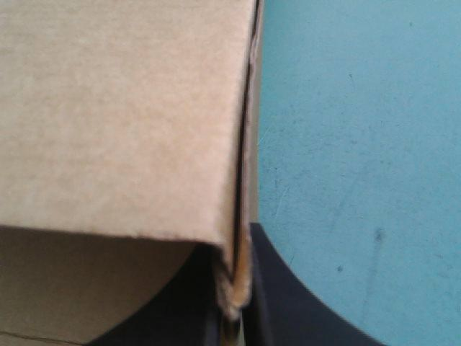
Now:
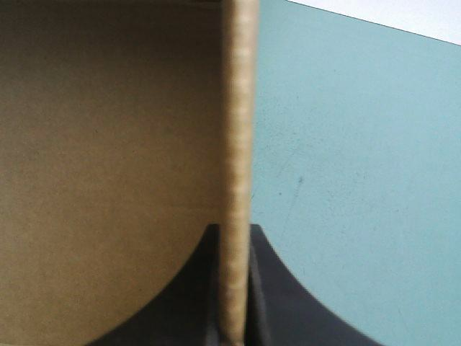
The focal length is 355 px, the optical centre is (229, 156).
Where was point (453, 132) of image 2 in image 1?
out of view
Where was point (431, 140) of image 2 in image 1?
out of view
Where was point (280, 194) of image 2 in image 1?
[340, 269]
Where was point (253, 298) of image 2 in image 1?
on the gripper
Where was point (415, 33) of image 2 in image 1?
out of view
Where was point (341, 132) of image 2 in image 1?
[445, 130]
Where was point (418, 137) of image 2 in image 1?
out of view
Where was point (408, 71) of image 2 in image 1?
out of view
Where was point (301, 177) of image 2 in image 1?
[379, 230]
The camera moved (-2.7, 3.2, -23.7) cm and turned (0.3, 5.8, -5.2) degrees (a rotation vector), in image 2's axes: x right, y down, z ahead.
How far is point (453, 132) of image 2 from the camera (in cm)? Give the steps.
Same point in image 1: out of view, so can't triangulate
Depth ≈ 54.9 cm
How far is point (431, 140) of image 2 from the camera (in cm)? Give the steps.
Same point in image 1: out of view, so can't triangulate
Depth ≈ 53.9 cm
